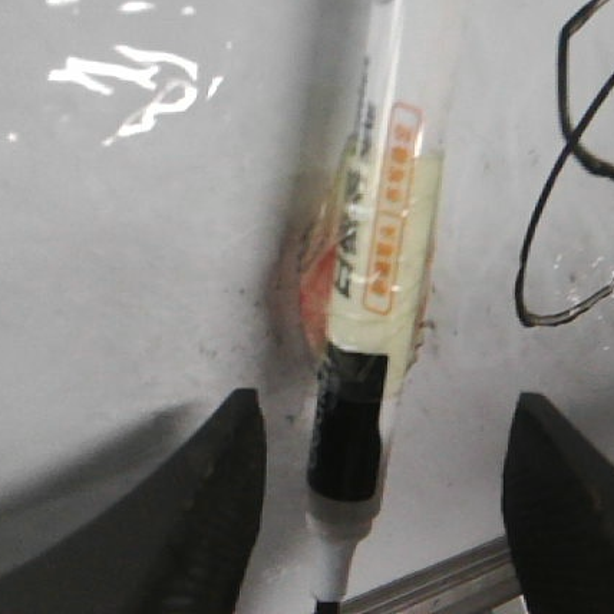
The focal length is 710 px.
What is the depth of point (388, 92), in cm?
11.3
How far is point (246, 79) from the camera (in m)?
0.120
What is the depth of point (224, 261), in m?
0.128
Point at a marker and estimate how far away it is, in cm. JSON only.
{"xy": [380, 220], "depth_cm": 11.6}
